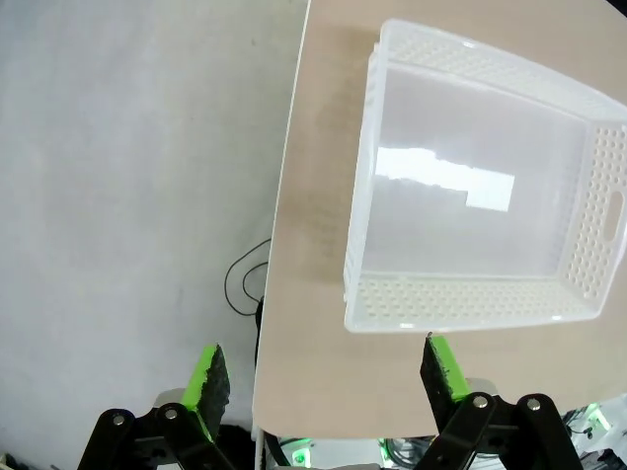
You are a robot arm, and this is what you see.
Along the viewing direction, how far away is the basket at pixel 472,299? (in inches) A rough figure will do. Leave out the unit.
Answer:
12
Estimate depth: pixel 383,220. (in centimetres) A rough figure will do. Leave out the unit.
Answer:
31
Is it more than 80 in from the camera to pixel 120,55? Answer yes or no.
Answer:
no
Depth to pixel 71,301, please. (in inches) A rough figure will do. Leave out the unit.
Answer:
48
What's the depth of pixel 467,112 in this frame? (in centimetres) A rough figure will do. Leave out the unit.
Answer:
28
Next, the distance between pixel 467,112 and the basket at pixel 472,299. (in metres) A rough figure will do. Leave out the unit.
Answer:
0.17
